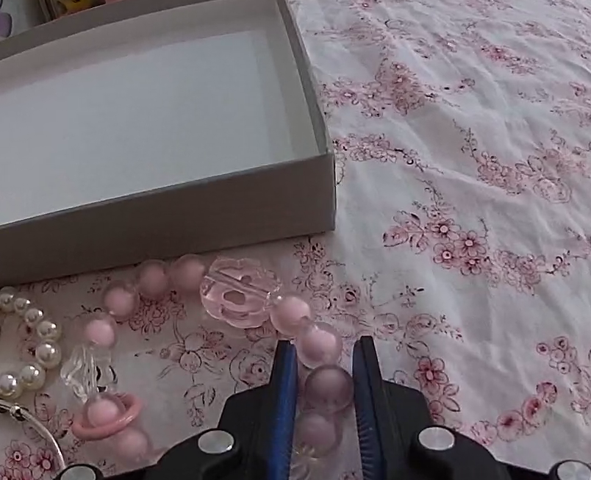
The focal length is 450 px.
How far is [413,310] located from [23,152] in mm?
213

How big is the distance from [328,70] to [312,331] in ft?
0.507

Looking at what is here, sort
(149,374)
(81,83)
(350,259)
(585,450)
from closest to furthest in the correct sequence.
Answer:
(585,450) → (149,374) → (350,259) → (81,83)

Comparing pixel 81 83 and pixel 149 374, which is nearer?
pixel 149 374

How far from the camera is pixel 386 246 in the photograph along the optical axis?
153mm

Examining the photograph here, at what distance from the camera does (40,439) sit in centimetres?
11.7

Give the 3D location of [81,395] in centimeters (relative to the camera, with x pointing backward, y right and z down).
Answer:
(-12.7, -6.8, 4.9)

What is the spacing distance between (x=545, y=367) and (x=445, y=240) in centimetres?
5.6

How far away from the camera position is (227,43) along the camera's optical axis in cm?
25.9

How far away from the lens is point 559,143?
181 mm

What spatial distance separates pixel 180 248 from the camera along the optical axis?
0.152 metres

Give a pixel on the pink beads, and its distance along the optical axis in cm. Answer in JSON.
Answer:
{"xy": [320, 387], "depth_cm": 12.0}

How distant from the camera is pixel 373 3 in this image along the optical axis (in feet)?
0.959

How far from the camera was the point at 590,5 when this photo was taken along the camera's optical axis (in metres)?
0.301

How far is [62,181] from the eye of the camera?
19.1 cm

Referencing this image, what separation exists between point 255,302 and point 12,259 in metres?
0.091

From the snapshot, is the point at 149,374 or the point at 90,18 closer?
the point at 149,374

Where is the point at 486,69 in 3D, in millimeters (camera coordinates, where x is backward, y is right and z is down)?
(-224, 105, -96)
